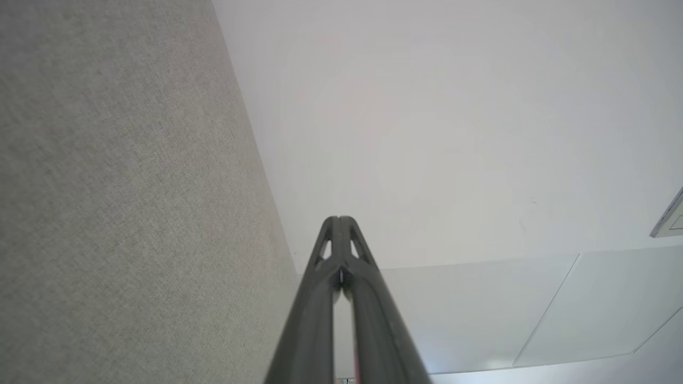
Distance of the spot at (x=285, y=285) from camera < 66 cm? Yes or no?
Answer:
Yes.
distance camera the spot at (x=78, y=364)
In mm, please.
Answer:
Approximately 131 mm.
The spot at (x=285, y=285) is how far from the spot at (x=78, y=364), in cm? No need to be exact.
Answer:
Approximately 36 cm.
